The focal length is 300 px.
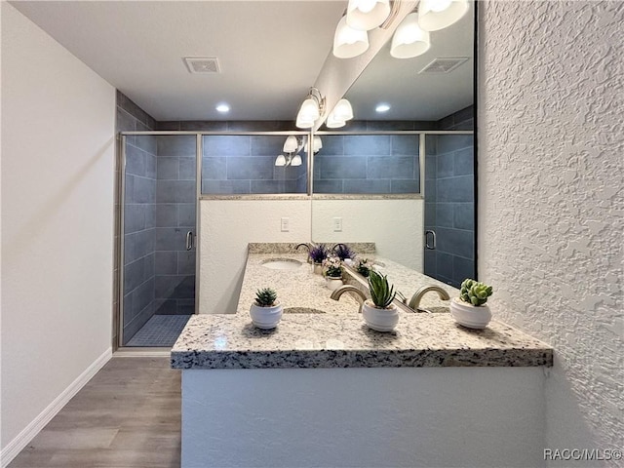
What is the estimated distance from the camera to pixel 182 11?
1.52 m

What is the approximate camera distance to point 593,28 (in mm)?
501

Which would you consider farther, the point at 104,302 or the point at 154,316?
the point at 154,316

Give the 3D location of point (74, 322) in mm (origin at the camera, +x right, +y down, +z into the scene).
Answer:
(-1613, 600, 2018)

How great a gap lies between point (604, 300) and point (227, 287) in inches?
98.8

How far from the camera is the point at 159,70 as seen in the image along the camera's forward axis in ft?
7.13

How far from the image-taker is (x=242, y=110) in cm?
303

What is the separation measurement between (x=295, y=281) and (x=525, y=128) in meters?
1.35

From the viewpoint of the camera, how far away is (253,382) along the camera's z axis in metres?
0.60

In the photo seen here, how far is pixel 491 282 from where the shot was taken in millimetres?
753

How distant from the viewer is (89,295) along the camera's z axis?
7.17ft

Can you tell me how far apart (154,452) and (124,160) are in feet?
7.34

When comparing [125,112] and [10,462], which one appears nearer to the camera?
[10,462]

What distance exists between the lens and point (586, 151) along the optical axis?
51 cm

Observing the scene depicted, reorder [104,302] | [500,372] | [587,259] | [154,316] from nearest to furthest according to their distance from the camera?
[587,259], [500,372], [104,302], [154,316]

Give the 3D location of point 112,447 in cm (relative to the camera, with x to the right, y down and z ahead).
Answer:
(-102, 109, 151)

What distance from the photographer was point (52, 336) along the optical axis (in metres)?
1.79

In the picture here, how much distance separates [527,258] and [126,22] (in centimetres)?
214

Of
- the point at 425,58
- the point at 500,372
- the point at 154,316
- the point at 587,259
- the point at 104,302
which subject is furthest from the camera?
the point at 154,316

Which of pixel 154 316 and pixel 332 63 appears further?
pixel 154 316

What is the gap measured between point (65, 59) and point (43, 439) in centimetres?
221

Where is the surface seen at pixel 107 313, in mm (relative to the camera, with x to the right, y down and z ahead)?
(-1693, 659, 2461)

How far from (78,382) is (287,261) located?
64.8 inches
